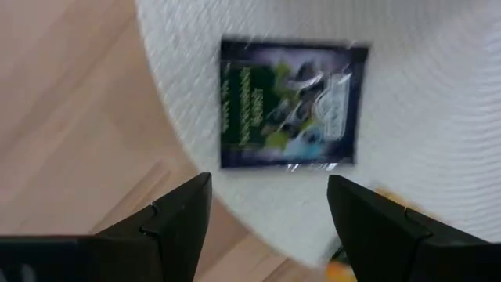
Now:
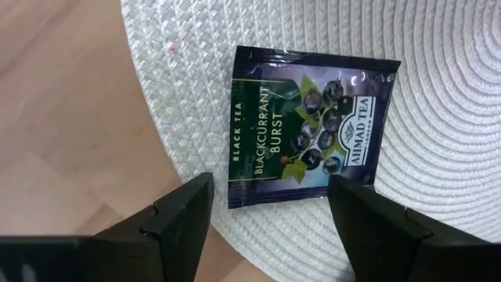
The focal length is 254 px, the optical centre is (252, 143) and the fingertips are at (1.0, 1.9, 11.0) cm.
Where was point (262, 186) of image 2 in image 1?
[249, 152]
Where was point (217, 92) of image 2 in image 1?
[210, 73]
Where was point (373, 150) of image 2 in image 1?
[350, 122]
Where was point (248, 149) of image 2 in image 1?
[235, 121]
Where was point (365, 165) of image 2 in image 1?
[344, 137]
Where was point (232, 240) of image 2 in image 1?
[228, 202]
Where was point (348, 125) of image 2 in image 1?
[323, 101]
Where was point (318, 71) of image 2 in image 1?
[293, 55]
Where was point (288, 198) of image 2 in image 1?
[273, 163]
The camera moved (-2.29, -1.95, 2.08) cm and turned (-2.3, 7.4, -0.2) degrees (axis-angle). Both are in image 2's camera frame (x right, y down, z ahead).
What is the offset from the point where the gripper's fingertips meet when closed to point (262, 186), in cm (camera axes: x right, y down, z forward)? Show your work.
Same point in image 1: (249, 152)
Lens distortion: small
Corrected for the turn = (249, 152) rotated by (2.3, -7.4, 0.2) degrees = (216, 142)
Parallax in x = 216 - 262 = -46 px
Pixels from centre = 216 - 252 = -36 px
Depth = (focal length · move right - pixels from centre · move ahead) / parallax = (254 · (-2.29) - (-36) · 2.08) / (-46) = (-581.66 - (-74.88)) / (-46) = -506.78 / (-46) = 11.0 cm
Right of the camera = (x - centre x) · depth / focal length = (262 - 252) · 11.0 / 254 = 0.4 cm
Down from the camera = (y - centre y) · depth / focal length = (186 - 143) · 11.0 / 254 = 1.9 cm
Offset = (right, down, depth) - fingertips = (0.4, 1.9, 11.0) - (1.0, 1.9, 11.0) = (-0.6, 0.0, 0.0) cm
If I closed now, would that point be between the fingertips? yes
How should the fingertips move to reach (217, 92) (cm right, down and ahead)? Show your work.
Same point in image 1: (210, 73)
Lens distortion: small
Corrected for the turn = (210, 73) rotated by (2.3, -7.4, 0.2) degrees = (175, 59)
Parallax in x = 175 - 217 = -42 px
Pixels from centre = 175 - 252 = -77 px
Depth = (focal length · move right - pixels from centre · move ahead) / parallax = (254 · (-2.29) - (-77) · 2.08) / (-42) = (-581.66 - (-160.16)) / (-42) = -421.5 / (-42) = 10.0 cm
Right of the camera = (x - centre x) · depth / focal length = (217 - 252) · 10.0 / 254 = -1.4 cm
Down from the camera = (y - centre y) · depth / focal length = (92 - 143) · 10.0 / 254 = -2.0 cm
Offset = (right, down, depth) - fingertips = (-1.4, -2.0, 10.0) - (1.0, 1.9, 11.0) = (-2.4, -3.9, -1.0) cm
If I closed now, would that point be between the fingertips? no
